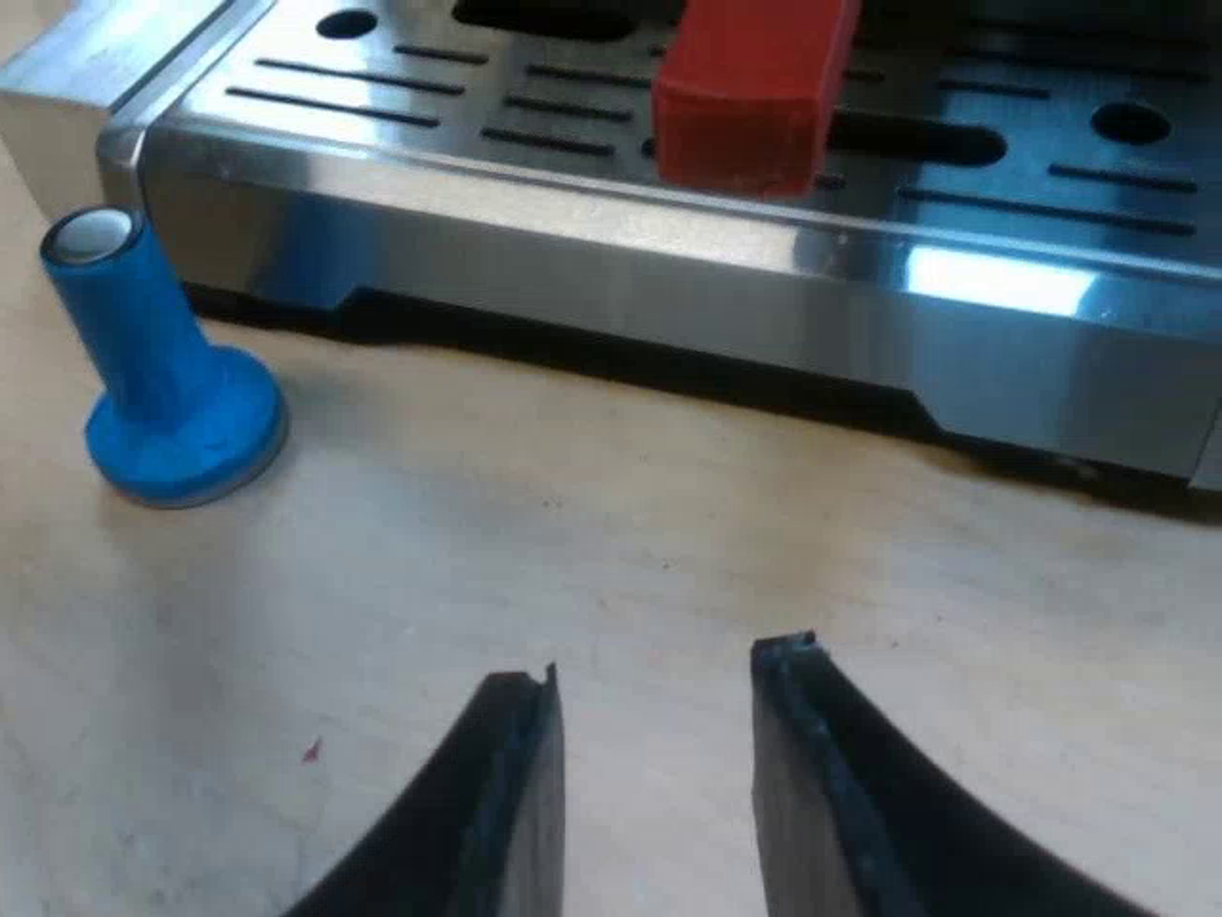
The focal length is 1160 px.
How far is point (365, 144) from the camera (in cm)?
31.0
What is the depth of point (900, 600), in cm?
27.4
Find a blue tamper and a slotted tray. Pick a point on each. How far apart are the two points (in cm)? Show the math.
Blue tamper: pixel (163, 363), depth ≈ 28.9 cm
Slotted tray: pixel (382, 86), depth ≈ 32.6 cm
Difference in the image plane ≈ 9.3 cm
Depth difference = 32.6 − 28.9 = 3.7 cm
Straight-line distance = √(difference in the image plane² + depth difference²) = √(9.3² + 3.7²) = 10.0 cm
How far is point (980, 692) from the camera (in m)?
0.257
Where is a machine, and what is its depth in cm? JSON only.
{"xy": [631, 268], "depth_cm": 28.6}
